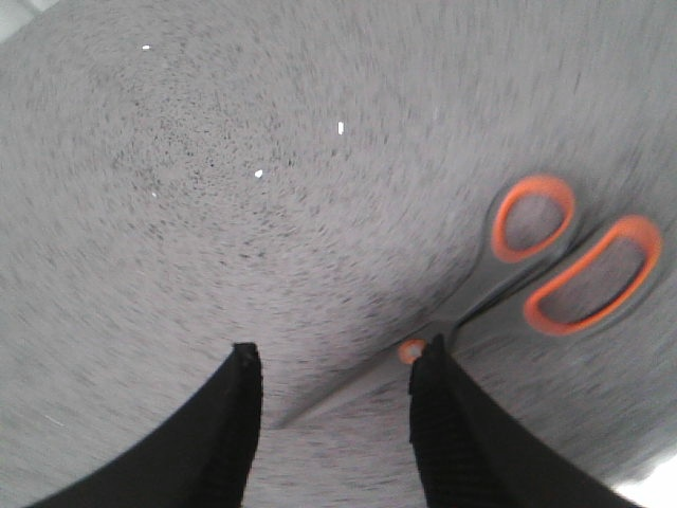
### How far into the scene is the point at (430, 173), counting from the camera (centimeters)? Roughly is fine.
Approximately 28 cm

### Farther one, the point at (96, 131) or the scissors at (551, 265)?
The point at (96, 131)

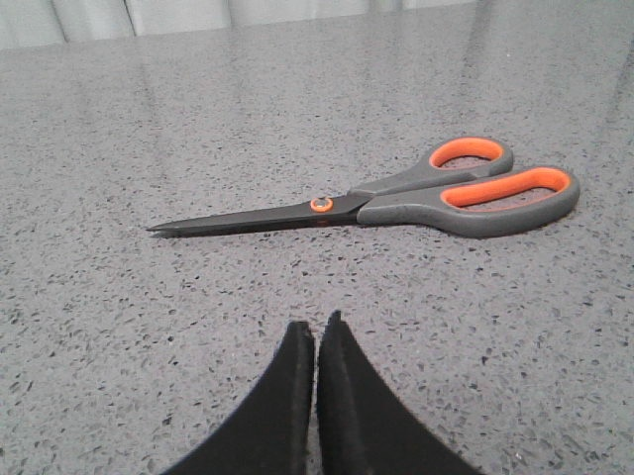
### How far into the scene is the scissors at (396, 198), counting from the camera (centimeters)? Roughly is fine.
Approximately 23 cm

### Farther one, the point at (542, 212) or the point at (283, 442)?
The point at (542, 212)

